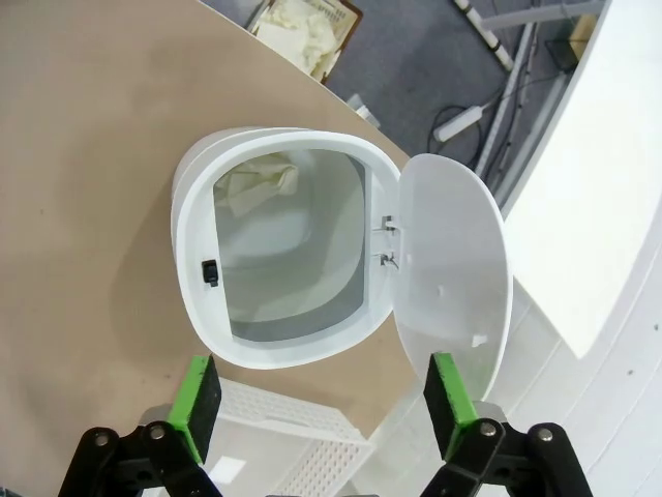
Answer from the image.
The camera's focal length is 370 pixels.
Operator: Tell me the distance from the viewpoint to the point at [36, 103]. Give it in centimetres. A rough figure will do.
Robot: Around 21 cm.
Operator: What distance is the point at [476, 326] from the camera at in centimetres? A rough figure will do.
Robot: Approximately 13 cm.
Operator: Please tell me the depth of the point at [13, 174] as seen from the camera. Give it in centimetres. A rough figure will do.
Robot: 22 cm or so.
Operator: please estimate depth for the point at [507, 447]
Give it in centimetres. A rough figure will do.
Robot: It's 8 cm away.
Operator: Quick one: depth of the point at [418, 315] in centimetres? A rough figure will do.
Robot: Close to 19 cm.
Operator: What's the depth of the point at [435, 161] in this frame in centimetres? A rough figure will do.
Robot: That's 15 cm.
Operator: How long would a straight line from the point at [507, 447] to the point at [435, 161] be in centimetres? A rough figure will do.
Robot: Close to 12 cm.
